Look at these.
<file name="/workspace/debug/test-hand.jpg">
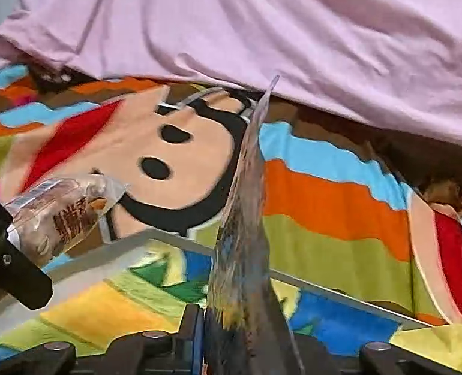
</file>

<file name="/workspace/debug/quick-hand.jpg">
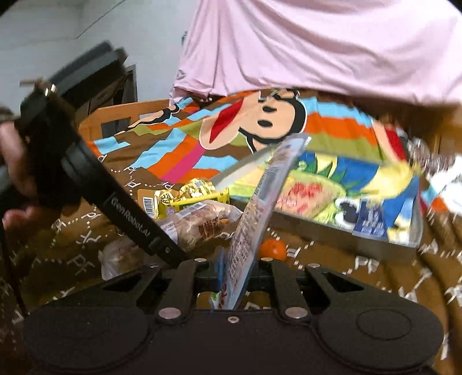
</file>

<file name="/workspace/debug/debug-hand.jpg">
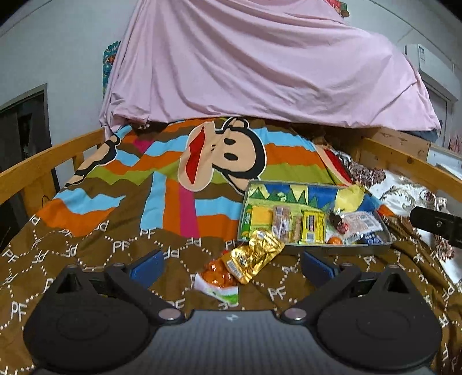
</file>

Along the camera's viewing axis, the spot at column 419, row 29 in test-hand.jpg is 59.6 centimeters out.
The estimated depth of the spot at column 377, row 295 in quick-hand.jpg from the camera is 5.6 centimeters.
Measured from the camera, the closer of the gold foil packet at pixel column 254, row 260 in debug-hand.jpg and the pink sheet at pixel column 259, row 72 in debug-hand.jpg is the gold foil packet.
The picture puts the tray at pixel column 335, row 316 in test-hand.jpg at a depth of 38.8 centimeters.
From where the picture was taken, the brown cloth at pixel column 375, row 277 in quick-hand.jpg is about 18.8 centimeters away.
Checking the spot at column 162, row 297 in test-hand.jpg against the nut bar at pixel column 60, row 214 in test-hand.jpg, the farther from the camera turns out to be the spot at column 162, row 297 in test-hand.jpg.
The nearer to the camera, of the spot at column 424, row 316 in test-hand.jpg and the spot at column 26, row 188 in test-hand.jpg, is the spot at column 424, row 316 in test-hand.jpg.
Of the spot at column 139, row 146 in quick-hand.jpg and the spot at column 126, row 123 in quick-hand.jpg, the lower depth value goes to the spot at column 139, row 146 in quick-hand.jpg.
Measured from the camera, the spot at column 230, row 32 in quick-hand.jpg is 84.0 centimeters away.
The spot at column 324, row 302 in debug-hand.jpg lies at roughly 6.4 centimeters from the camera.
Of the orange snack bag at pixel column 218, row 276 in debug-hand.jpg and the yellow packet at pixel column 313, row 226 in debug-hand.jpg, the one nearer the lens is the orange snack bag.
